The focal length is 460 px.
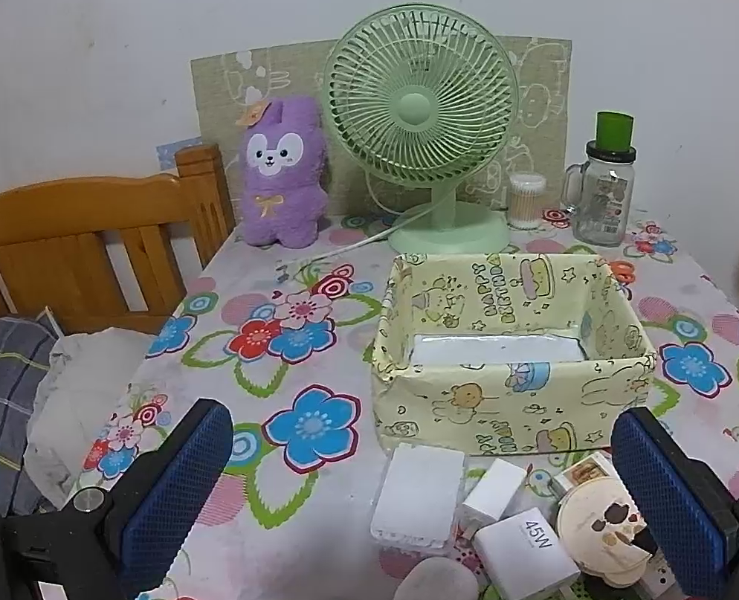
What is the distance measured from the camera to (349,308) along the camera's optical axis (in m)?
0.527

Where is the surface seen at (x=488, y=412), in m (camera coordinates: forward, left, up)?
(0.304, -0.081, -0.079)

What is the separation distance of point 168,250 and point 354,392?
55.4 centimetres

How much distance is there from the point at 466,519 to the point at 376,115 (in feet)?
1.310

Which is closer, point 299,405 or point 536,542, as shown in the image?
point 536,542

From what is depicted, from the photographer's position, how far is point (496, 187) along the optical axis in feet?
2.328

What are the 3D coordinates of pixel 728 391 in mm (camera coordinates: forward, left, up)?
(338, -343, -96)

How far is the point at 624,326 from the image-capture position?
31.1cm

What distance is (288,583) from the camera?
0.265 metres

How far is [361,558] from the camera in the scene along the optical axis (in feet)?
0.913

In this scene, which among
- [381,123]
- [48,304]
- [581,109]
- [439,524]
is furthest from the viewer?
[48,304]

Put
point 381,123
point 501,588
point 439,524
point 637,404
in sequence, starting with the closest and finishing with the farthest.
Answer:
1. point 501,588
2. point 439,524
3. point 637,404
4. point 381,123

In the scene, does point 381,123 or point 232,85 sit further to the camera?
point 232,85

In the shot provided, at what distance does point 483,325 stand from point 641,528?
25.1 cm

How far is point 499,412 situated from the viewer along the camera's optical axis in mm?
302

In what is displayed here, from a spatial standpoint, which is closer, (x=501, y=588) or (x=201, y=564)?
(x=501, y=588)

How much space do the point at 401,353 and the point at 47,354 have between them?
2.621ft

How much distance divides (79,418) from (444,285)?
18.78 inches

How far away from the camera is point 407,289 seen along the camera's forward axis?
16.58 inches

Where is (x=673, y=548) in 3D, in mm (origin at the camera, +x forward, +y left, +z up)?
(67, -59, -51)

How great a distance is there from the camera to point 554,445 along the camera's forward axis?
319 mm

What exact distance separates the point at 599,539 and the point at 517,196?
20.35 inches

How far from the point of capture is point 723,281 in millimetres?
760
